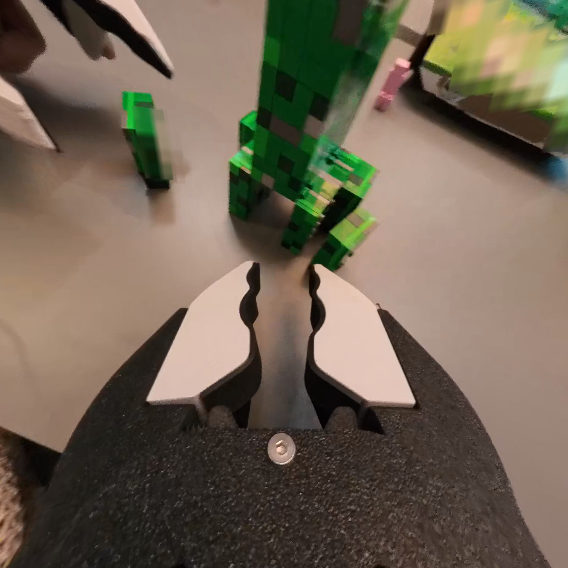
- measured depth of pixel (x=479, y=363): 18 centimetres.
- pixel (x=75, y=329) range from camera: 14 centimetres.
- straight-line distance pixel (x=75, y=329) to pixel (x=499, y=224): 37 centimetres.
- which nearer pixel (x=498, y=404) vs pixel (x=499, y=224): Pixel (x=498, y=404).
